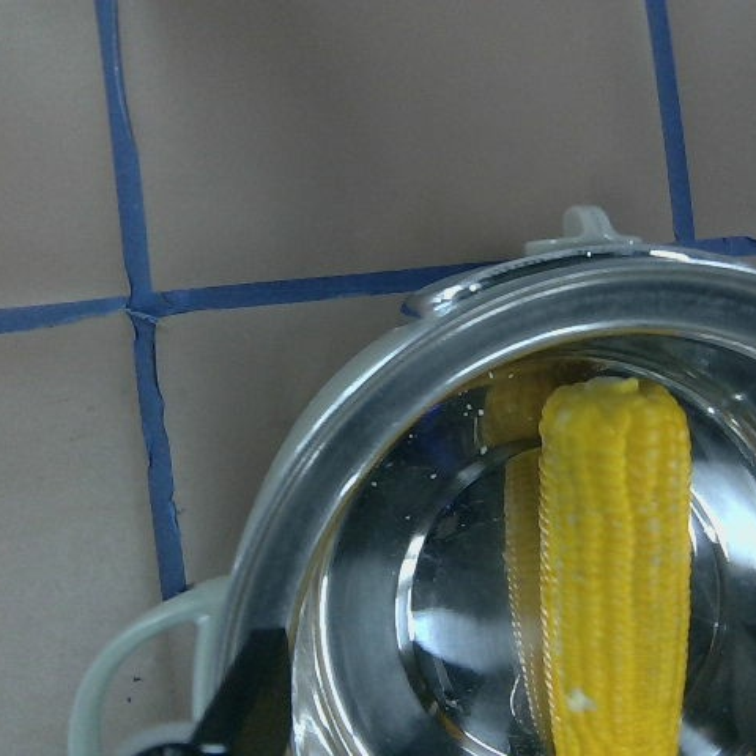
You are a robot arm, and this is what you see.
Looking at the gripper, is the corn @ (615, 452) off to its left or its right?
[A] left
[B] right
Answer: B
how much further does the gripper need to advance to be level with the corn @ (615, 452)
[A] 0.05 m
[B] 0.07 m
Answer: B
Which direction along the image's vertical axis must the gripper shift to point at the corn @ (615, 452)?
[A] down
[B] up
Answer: B
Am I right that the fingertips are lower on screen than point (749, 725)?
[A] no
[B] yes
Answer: A
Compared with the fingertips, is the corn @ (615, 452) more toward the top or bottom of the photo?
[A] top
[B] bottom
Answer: A
